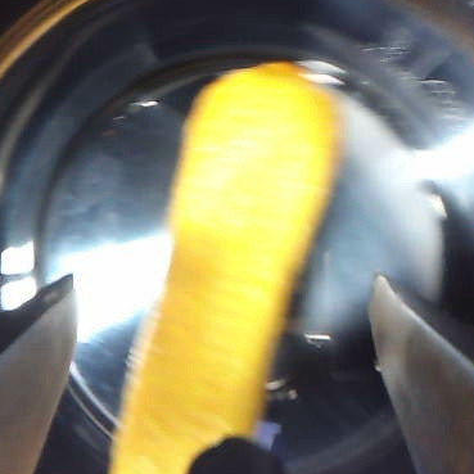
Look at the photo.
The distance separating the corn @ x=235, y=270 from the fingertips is 5 millimeters.
